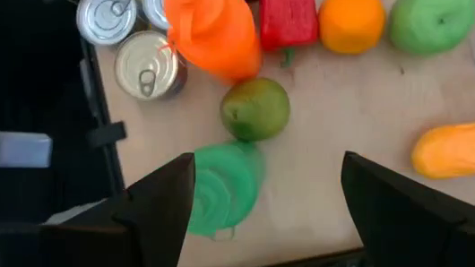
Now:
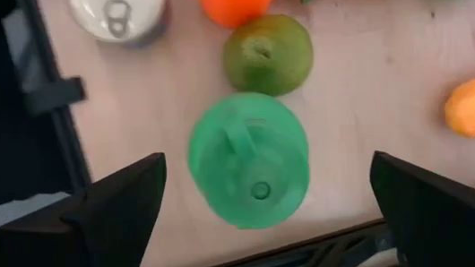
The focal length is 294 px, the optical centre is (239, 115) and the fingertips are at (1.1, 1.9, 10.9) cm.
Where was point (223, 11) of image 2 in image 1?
[218, 78]
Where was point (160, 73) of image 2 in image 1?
[179, 119]
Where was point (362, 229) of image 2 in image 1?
[338, 255]
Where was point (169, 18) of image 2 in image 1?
[186, 80]
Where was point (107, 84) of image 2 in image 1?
[141, 127]
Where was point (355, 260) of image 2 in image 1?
out of view
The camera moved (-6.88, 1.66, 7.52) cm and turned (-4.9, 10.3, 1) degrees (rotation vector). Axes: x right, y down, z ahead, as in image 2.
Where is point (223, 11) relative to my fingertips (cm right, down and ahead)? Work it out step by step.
In image 1: (218, 78)
Lens distortion: small
With the camera's turn undone = (218, 78) rotated by (4.9, -10.3, -1) degrees = (162, 51)
Disparity in x = 162 - 223 = -61 px
Pixels from centre = 162 - 239 = -77 px
Depth = (focal length * move right - pixels from centre * move ahead) / disparity = (294 * (-6.88) - (-77) * 7.52) / (-61) = (-2022.72 - (-579.04)) / (-61) = -1443.68 / (-61) = 23.7 cm
Right of the camera = (x - centre x) * depth / focal length = (223 - 239) * 23.7 / 294 = -1.3 cm
Down from the camera = (y - centre y) * depth / focal length = (11 - 115) * 23.7 / 294 = -8.4 cm
From the fingertips = (right, down, depth) - fingertips = (-1.3, -8.4, 23.7) - (1.1, 1.9, 10.9) = (-2.4, -10.3, 12.8) cm
Would closing now pinch that exact spot? no
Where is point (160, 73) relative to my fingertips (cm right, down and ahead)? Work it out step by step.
In image 1: (179, 119)
Lens distortion: small
With the camera's turn undone = (179, 119) rotated by (4.9, -10.3, -1) degrees = (121, 95)
Disparity in x = 121 - 160 = -39 px
Pixels from centre = 121 - 239 = -118 px
Depth = (focal length * move right - pixels from centre * move ahead) / disparity = (294 * (-6.88) - (-118) * 7.52) / (-39) = (-2022.72 - (-887.36)) / (-39) = -1135.36 / (-39) = 29.1 cm
Right of the camera = (x - centre x) * depth / focal length = (160 - 239) * 29.1 / 294 = -7.8 cm
Down from the camera = (y - centre y) * depth / focal length = (73 - 115) * 29.1 / 294 = -4.2 cm
From the fingertips = (right, down, depth) - fingertips = (-7.8, -4.2, 29.1) - (1.1, 1.9, 10.9) = (-8.9, -6.1, 18.2) cm
Would closing now pinch that exact spot? no
